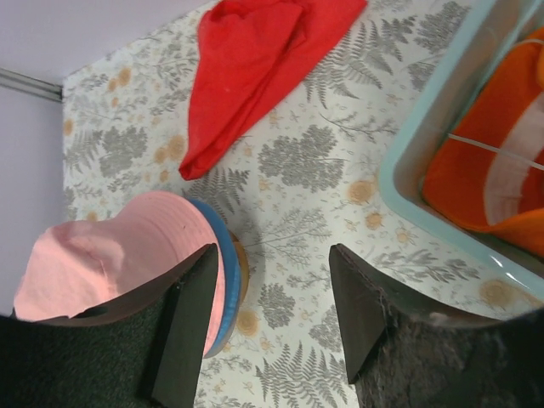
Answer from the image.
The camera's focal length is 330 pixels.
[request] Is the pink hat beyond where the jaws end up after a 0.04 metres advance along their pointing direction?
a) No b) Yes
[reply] b
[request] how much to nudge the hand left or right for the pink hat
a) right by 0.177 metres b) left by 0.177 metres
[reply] b
